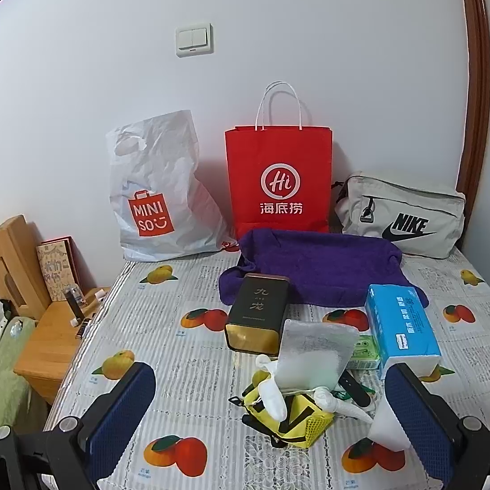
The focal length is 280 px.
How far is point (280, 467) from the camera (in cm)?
27.5
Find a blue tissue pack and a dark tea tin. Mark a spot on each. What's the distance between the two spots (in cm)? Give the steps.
Blue tissue pack: pixel (401, 325), depth ≈ 37.3 cm
Dark tea tin: pixel (259, 318), depth ≈ 38.6 cm
Difference across the image ≈ 21.0 cm
Depth difference = 38.6 - 37.3 = 1.3 cm
Distance = sqrt(difference across the image^2 + depth difference^2) = sqrt(21.0^2 + 1.3^2) = 21.0 cm
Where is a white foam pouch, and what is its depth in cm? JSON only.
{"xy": [314, 356], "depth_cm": 31.4}
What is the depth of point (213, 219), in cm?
59.9
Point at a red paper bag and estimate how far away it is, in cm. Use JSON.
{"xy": [280, 182], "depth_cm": 57.6}
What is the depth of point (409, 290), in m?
0.435
